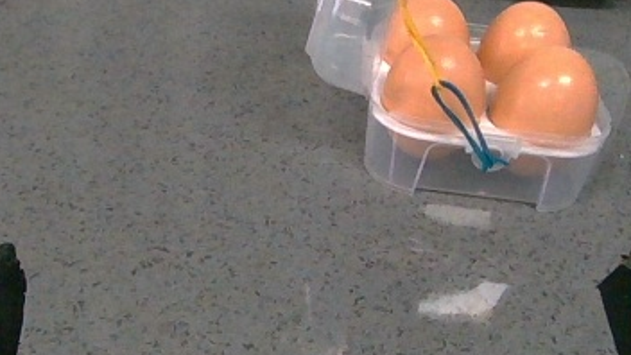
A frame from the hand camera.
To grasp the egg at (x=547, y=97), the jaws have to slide right.
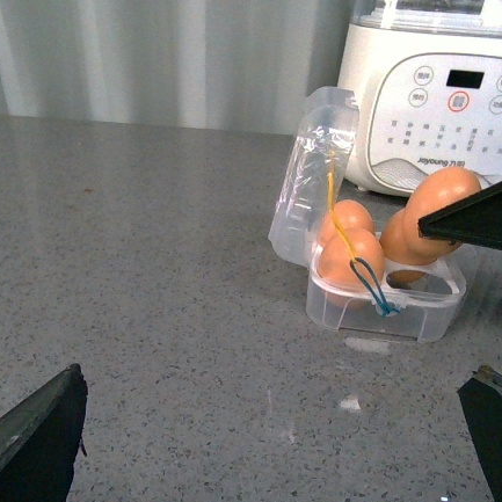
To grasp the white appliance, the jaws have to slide right.
